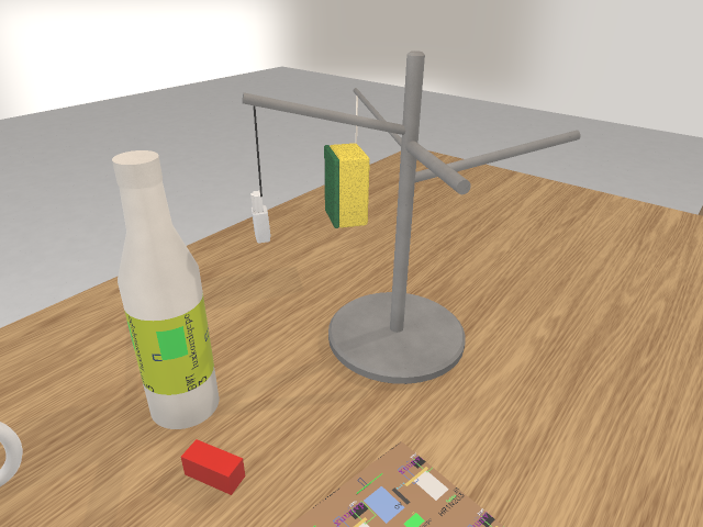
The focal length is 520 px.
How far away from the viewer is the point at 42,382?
0.496 metres

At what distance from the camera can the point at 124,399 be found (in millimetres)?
479

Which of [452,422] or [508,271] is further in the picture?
[508,271]

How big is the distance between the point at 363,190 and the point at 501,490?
342 millimetres

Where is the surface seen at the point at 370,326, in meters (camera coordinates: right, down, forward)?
(0.020, 0.067, 0.554)

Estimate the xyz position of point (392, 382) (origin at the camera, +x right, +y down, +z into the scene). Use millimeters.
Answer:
(39, 113, 496)

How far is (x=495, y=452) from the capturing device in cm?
43.2

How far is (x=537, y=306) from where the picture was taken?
0.615 metres

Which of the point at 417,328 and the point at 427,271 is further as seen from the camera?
the point at 427,271

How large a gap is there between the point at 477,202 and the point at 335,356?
1.501 ft

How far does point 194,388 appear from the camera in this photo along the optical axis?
43.5 centimetres

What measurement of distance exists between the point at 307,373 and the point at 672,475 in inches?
12.53

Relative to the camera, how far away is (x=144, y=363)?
41.7cm

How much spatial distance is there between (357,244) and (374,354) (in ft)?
0.836

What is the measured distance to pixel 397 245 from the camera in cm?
49.8

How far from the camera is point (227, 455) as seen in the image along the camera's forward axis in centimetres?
40.0

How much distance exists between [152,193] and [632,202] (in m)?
0.806

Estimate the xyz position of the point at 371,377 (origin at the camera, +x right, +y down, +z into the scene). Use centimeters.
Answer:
(1.9, 10.8, 50.0)

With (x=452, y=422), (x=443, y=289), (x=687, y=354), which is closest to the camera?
(x=452, y=422)

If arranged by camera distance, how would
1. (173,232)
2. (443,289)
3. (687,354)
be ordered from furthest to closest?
(443,289)
(687,354)
(173,232)

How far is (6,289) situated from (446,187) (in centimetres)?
189.1

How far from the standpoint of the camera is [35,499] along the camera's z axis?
0.390 metres

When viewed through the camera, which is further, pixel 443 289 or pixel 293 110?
pixel 443 289
